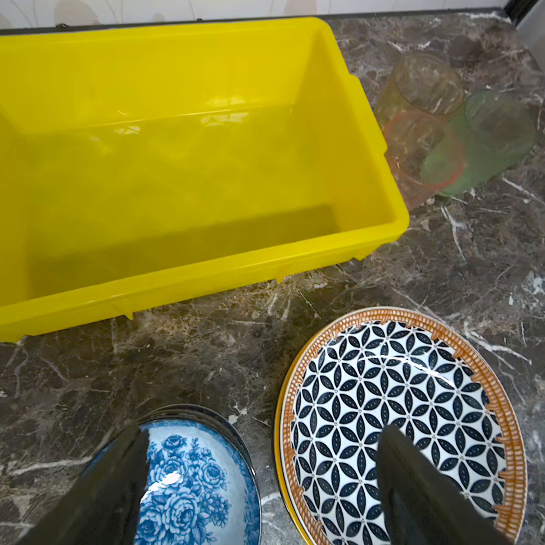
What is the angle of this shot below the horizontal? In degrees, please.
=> 69°
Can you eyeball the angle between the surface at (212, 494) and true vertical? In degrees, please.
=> 67°
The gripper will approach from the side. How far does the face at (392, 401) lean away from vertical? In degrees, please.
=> 87°
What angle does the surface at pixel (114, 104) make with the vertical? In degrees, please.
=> 4°
